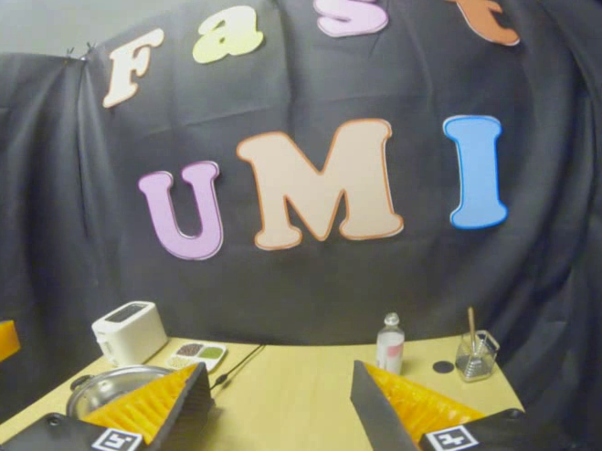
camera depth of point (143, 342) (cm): 71.0
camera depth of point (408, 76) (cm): 59.7
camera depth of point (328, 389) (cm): 58.9
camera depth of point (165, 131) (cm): 73.5
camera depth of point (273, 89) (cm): 66.1
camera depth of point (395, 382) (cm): 11.1
